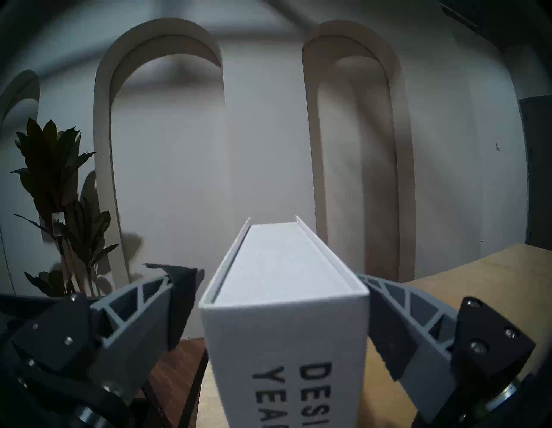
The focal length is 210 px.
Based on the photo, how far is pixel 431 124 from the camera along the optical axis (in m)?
1.400

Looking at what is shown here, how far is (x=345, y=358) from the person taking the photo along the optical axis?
6.7 cm

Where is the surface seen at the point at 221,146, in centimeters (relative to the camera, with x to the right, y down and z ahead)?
(-34.2, -44.8, 136.5)

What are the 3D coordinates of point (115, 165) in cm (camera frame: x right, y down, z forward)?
(-103.8, -32.5, 126.8)

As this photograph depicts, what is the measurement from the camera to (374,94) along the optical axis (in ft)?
4.946

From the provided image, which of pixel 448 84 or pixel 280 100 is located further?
pixel 448 84

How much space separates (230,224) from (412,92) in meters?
1.632

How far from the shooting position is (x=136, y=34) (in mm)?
1083

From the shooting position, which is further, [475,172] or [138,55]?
[475,172]

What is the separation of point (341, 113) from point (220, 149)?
2.994ft

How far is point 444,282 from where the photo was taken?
0.503m

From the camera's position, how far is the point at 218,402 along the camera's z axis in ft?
0.832

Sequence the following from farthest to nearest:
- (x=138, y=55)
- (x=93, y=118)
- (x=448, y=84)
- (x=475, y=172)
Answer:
1. (x=475, y=172)
2. (x=448, y=84)
3. (x=138, y=55)
4. (x=93, y=118)

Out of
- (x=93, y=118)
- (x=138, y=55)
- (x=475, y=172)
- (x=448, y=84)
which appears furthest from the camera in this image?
(x=475, y=172)

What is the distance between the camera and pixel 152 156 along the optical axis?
130.4cm

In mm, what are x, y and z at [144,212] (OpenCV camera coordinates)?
(-853, -15, 1331)

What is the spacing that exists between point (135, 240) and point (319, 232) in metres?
1.288

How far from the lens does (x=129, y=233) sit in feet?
4.356

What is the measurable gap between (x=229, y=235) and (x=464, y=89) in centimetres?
232.9

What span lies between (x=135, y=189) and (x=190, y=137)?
50.2 cm

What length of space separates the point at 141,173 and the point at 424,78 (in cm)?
216.8

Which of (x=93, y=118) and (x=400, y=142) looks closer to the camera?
(x=93, y=118)

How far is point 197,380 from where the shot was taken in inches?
41.27
